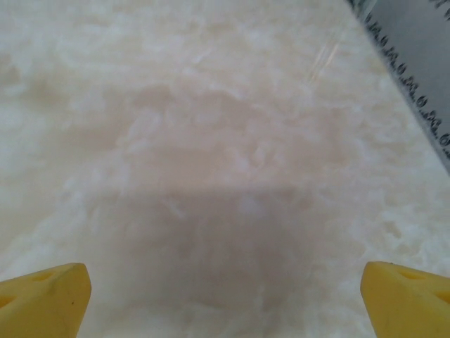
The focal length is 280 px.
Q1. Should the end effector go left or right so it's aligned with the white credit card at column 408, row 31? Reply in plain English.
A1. The white credit card at column 408, row 31 is positioned to the gripper's right.

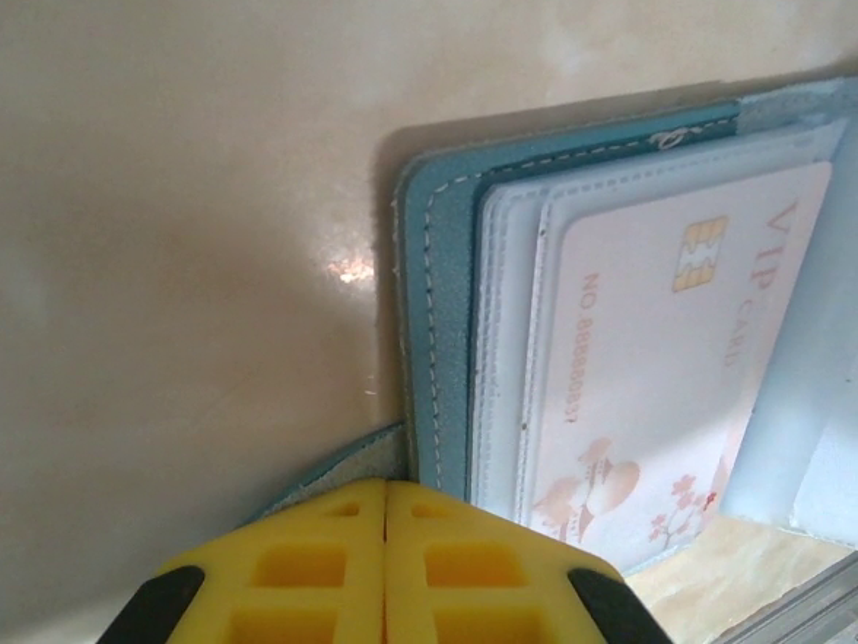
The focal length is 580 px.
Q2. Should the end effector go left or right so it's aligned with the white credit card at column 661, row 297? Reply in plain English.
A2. The white credit card at column 661, row 297 is positioned to the gripper's right.

